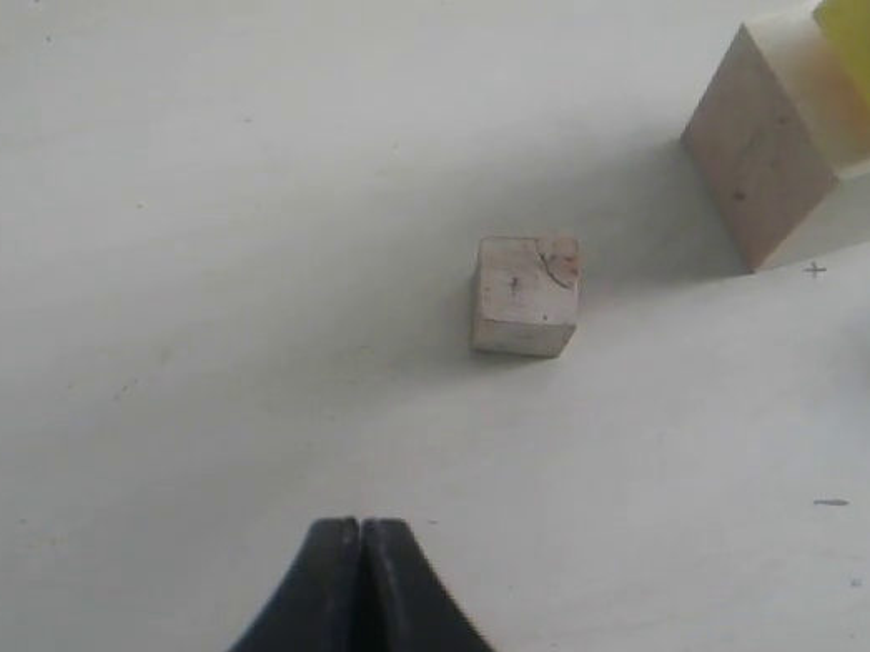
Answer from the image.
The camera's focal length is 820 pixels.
### From the viewpoint of someone facing the lens, which side is the smallest cube at (524, 311) on when compared to the yellow cube at (857, 25), right or left?
Right.

### Turn this picture upside down. Is the yellow cube at (857, 25) then on the right or left of the smallest cube at (524, 311)?
Left.

